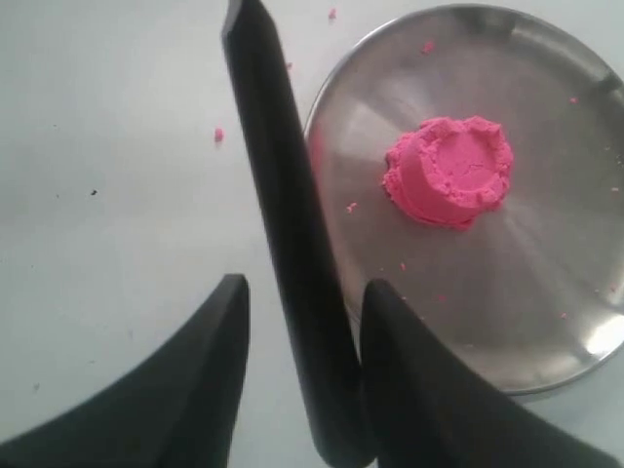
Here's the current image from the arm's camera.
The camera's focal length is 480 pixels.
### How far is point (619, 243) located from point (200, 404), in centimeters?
About 35.7 centimeters apart.

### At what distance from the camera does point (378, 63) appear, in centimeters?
About 35.8 centimeters from the camera.

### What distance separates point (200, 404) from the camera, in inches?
Roughly 2.7 inches.

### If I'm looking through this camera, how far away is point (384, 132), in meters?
Roughly 0.349 meters.

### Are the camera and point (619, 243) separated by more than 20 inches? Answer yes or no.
No

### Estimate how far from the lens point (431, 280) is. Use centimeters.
I'd say 32.1 centimeters.

